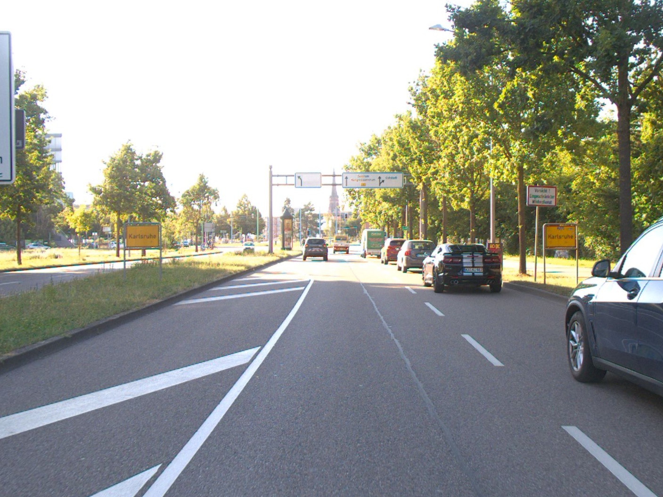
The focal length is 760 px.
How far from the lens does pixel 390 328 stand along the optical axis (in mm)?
13061

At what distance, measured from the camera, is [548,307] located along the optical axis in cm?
1663

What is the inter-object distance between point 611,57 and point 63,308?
12500mm

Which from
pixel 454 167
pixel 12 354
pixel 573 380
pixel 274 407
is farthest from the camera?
pixel 454 167

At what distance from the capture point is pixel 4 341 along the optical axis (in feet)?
32.4

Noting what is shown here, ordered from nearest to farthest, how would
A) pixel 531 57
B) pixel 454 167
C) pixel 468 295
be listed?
pixel 531 57, pixel 468 295, pixel 454 167

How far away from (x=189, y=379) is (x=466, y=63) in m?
12.3

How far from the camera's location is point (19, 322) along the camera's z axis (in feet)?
38.5

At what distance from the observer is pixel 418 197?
6729cm

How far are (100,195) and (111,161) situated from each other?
119 inches

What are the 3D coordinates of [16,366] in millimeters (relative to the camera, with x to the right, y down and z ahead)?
(-3559, 1271, 8822)

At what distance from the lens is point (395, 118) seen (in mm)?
56689

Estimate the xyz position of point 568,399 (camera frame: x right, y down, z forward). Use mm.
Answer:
(2279, 1387, 7265)

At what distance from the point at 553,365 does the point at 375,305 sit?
822cm

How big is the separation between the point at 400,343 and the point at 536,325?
11.4 feet

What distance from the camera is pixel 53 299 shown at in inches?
596

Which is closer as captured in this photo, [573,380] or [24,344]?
[573,380]

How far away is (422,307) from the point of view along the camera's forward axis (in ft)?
54.9

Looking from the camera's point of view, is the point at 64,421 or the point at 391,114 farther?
the point at 391,114

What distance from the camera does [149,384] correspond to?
8.08 meters

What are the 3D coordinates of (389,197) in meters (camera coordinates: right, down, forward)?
(4.96, -4.14, 64.77)

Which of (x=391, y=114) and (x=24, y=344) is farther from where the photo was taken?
(x=391, y=114)

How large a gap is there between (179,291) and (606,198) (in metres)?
34.2
